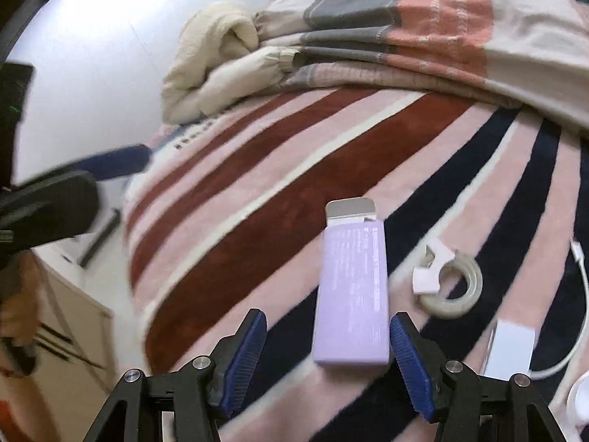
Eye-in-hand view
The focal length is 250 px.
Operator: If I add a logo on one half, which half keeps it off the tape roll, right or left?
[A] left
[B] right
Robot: A
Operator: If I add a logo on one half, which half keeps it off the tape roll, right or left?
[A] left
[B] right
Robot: A
